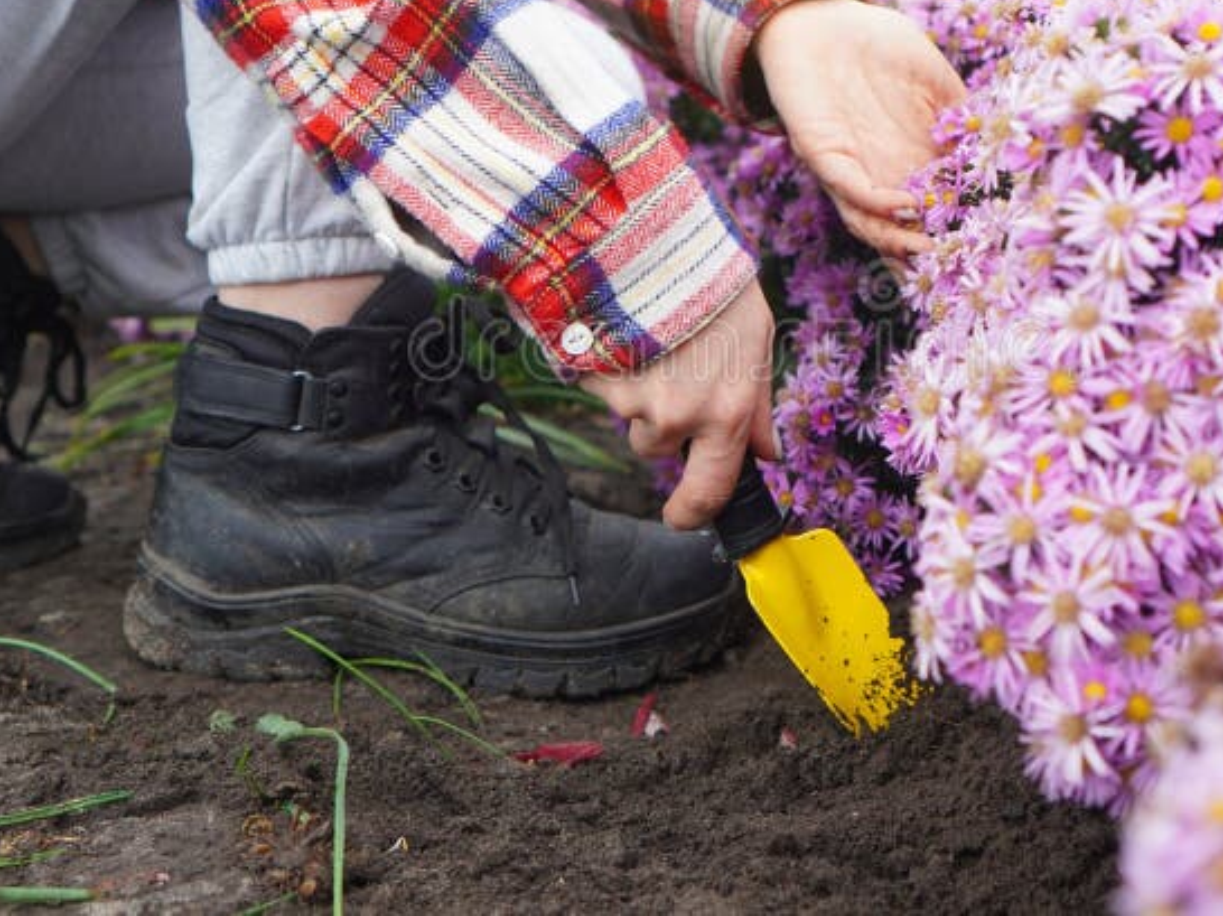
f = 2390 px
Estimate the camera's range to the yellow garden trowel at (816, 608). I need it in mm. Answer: 1065 mm
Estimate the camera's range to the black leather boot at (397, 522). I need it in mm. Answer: 1154 mm
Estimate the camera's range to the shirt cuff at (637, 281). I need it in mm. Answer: 990 mm
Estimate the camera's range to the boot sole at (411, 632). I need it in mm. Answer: 1152 mm
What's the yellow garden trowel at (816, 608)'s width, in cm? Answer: 4.8 cm
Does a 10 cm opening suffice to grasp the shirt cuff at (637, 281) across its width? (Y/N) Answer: Y
